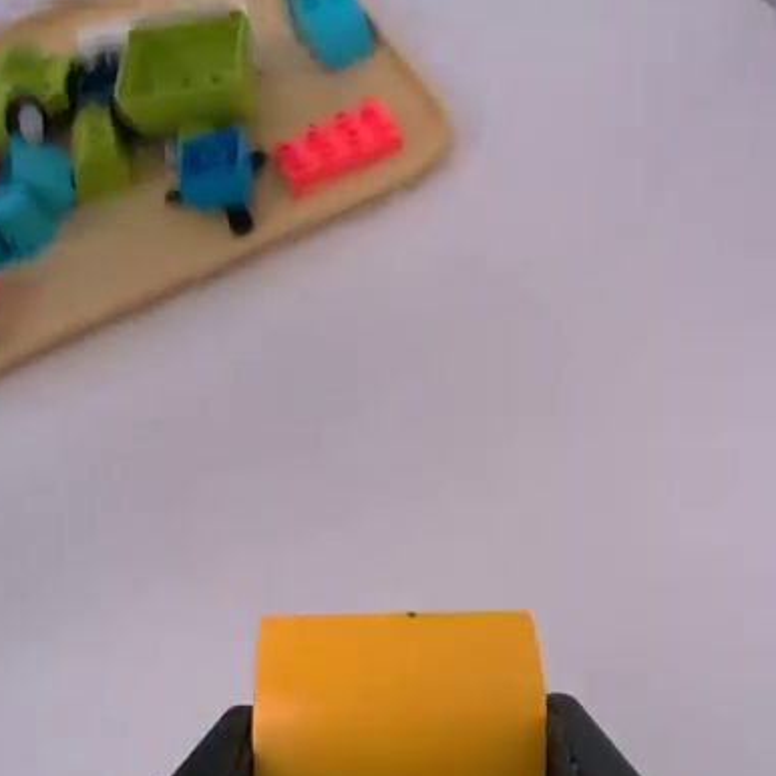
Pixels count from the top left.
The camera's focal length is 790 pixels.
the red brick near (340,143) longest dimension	66 millimeters
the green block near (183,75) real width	70 millimeters
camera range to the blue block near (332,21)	434 millimeters
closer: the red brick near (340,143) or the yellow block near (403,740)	The yellow block
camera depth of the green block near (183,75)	422 millimeters
